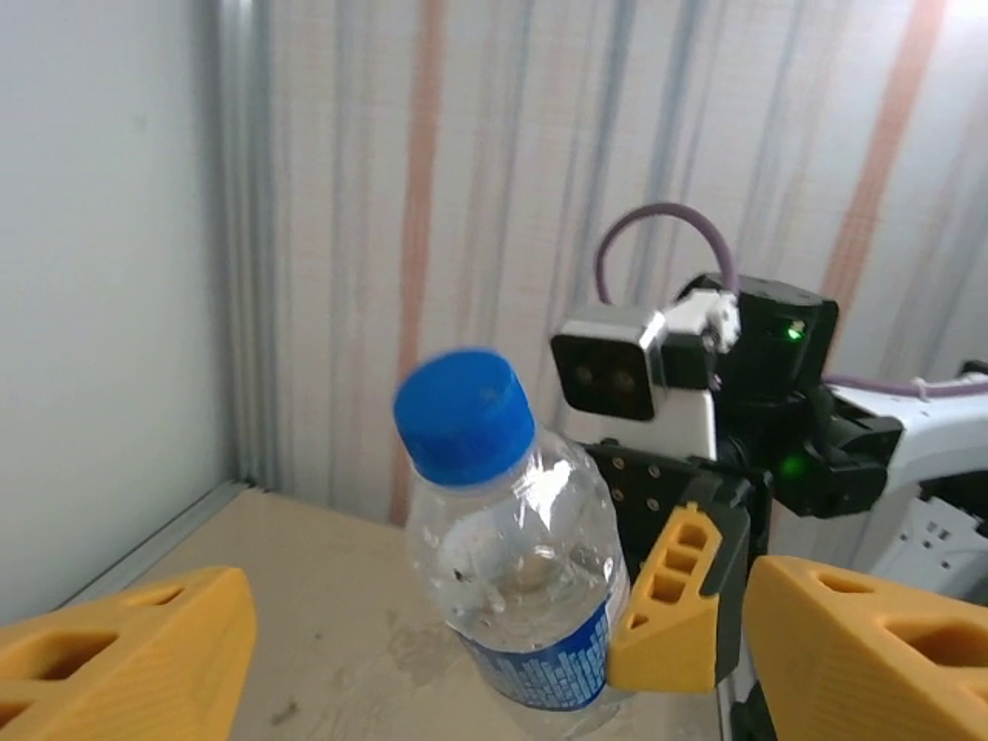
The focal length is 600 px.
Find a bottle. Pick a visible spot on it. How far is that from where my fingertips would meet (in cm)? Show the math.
Where the fingertips would meet: at (492, 586), depth ≈ 9.4 cm
Bottle: at (517, 539), depth ≈ 14.5 cm
Forward = object depth - fingertip depth = 14.5 - 9.4 = 5.1 cm
Right of the fingertips ≈ 0.6 cm
Down from the fingertips ≈ 0.7 cm
Straight-line distance = sqrt(forward^2 + right^2 + down^2) = sqrt(5.1^2 + 0.6^2 + 0.7^2) = 5.2 cm
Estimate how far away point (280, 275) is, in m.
0.882
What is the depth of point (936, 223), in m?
0.654
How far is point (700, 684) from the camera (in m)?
0.189
